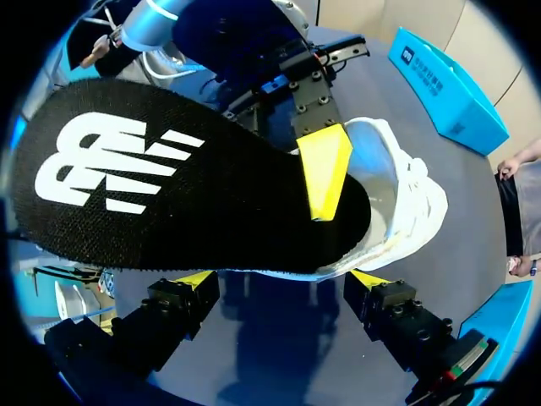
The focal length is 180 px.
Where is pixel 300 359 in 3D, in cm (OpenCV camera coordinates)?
(2.3, 18.9, 16.1)

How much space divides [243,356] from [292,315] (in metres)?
0.089

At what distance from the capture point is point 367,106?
0.873ft

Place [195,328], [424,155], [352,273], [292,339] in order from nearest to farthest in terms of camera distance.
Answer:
[195,328], [352,273], [292,339], [424,155]

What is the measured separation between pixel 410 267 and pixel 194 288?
25.2cm

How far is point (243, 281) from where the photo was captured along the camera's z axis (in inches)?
7.52

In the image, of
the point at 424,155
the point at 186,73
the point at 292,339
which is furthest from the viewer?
the point at 186,73

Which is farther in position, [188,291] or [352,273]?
[352,273]

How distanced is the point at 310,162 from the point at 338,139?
18 millimetres

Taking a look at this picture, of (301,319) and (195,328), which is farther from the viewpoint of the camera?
(301,319)

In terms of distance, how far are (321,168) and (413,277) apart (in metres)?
0.229

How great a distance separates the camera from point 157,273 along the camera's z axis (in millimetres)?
191

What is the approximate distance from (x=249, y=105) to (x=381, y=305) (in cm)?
13.8

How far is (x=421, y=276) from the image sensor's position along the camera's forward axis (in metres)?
0.184

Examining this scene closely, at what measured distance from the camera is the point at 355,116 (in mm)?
258

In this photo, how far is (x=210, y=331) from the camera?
17.1 cm

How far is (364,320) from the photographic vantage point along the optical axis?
0.235 feet

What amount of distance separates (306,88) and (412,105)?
1.262ft

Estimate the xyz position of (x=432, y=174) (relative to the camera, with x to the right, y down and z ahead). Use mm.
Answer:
(266, -59, 228)

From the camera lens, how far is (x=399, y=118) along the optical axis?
261 mm

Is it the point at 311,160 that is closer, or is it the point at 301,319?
the point at 311,160

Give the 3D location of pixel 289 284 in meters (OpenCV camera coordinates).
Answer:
(0.008, 0.087, 0.190)

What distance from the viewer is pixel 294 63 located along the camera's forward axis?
0.077 m
